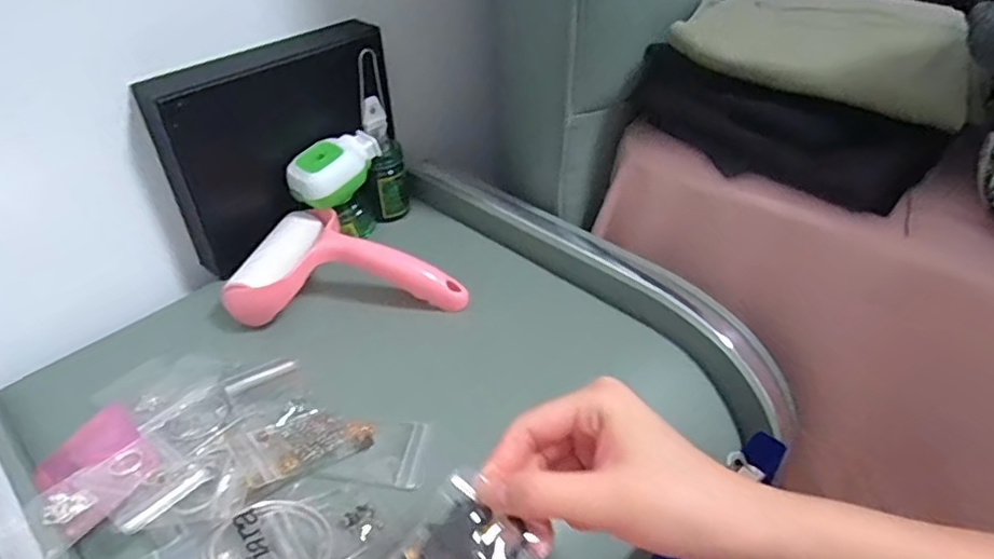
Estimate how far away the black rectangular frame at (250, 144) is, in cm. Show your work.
Opposite edges: (168, 185), (389, 96)
Real size ≈ 20.4 cm
Size in pixels = sqrt((389 - 168)^2 + (185 - 96)^2) = 238 px
Focal length ≈ 630 px
Depth = focal length * real size / size in pixels = 630 * 20.4 / 238 = 54.0 cm
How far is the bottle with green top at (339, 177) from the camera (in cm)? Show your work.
Opposite edges: (358, 131), (357, 237)
Real size ≈ 9.4 cm
Size in pixels = sqrt((358 - 357)^2 + (237 - 131)^2) = 106 px
Depth = focal length * real size / size in pixels = 630 * 9.4 / 106 = 55.9 cm
